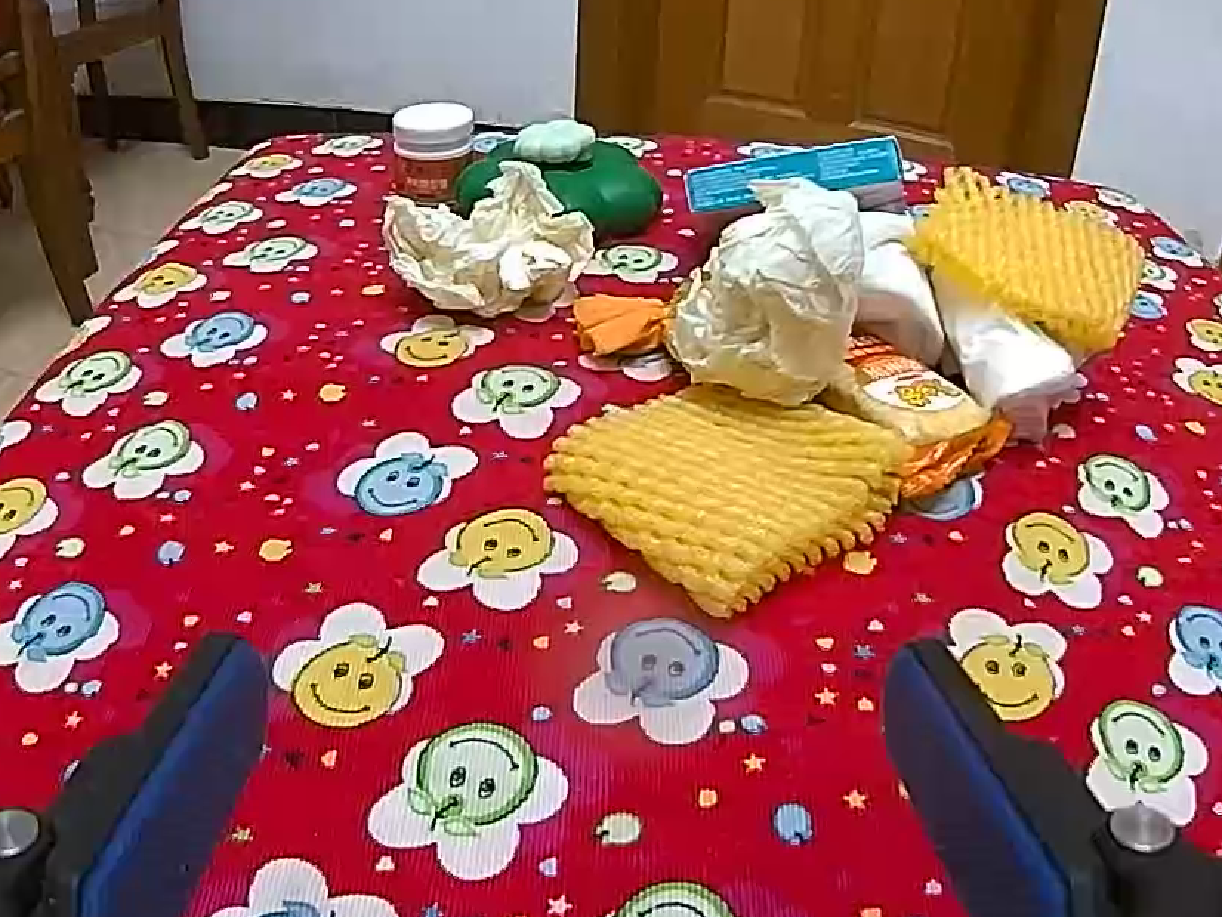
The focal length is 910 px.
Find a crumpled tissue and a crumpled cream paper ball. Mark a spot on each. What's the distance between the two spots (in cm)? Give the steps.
Crumpled tissue: at (488, 244), depth ≈ 32.5 cm
Crumpled cream paper ball: at (777, 303), depth ≈ 24.5 cm
Offset across the image ≈ 9.2 cm
Depth offset = 32.5 − 24.5 = 8.0 cm
Straight-line distance = √(offset across the image² + depth offset²) = √(9.2² + 8.0²) = 12.2 cm
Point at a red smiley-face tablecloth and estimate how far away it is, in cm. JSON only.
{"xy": [592, 902], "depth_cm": 15.9}
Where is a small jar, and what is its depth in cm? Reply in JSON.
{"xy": [432, 151], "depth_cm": 42.1}
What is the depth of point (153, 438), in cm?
27.4
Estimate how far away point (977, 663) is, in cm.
20.5
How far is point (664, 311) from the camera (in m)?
0.326
